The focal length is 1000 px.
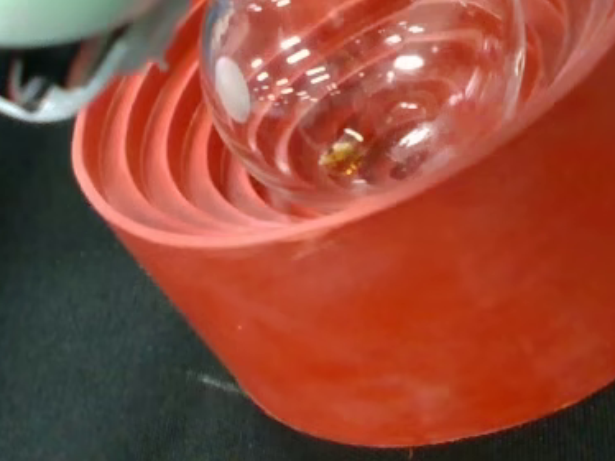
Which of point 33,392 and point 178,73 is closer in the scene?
point 178,73

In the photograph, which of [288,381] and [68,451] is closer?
[288,381]

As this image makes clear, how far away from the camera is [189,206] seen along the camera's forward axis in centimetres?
15.1

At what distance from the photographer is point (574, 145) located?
0.399 feet

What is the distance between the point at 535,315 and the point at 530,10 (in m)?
0.052

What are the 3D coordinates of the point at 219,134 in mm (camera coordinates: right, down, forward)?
(-15, -16, 172)

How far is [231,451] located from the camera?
0.549ft

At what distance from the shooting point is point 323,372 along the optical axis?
5.59 inches

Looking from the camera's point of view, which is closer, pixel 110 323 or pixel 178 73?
pixel 178 73

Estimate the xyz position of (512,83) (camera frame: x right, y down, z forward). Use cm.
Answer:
(2.9, -2.1, 14.7)

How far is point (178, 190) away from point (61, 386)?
64 millimetres

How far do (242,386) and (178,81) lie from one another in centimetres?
5.4

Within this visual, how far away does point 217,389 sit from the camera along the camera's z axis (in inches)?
7.03

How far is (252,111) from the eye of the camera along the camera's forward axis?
155mm

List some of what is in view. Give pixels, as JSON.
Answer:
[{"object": "ring", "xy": [453, 303]}]

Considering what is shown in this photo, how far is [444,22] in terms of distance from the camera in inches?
6.00

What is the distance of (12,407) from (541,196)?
4.88 inches

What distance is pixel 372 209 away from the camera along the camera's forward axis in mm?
118
